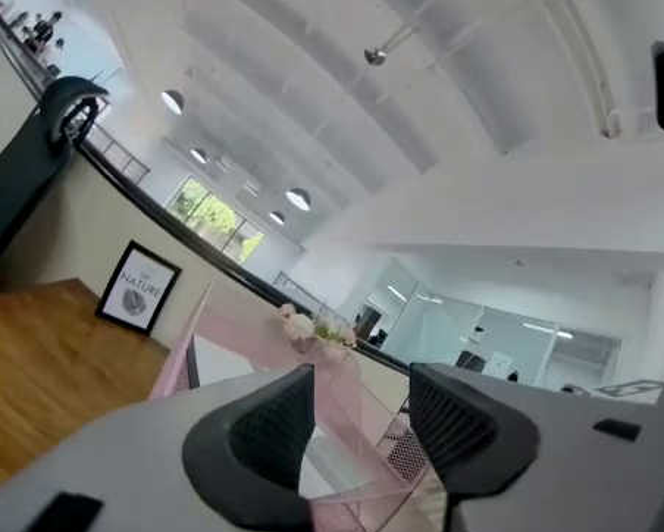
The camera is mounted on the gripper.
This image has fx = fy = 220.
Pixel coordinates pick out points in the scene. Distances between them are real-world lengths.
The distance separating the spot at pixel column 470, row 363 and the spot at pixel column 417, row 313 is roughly 2.9m.
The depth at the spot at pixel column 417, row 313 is 4.0m.
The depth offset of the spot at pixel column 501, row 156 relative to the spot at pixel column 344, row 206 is -3.6m.
